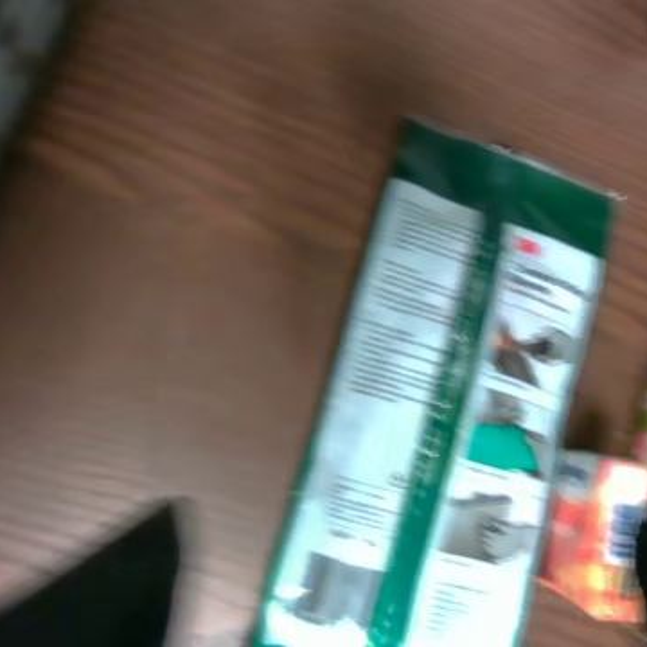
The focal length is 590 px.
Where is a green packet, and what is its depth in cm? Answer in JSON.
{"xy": [403, 567], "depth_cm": 28.7}
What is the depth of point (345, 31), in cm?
32.9
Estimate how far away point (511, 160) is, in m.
0.343
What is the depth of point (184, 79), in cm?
30.3
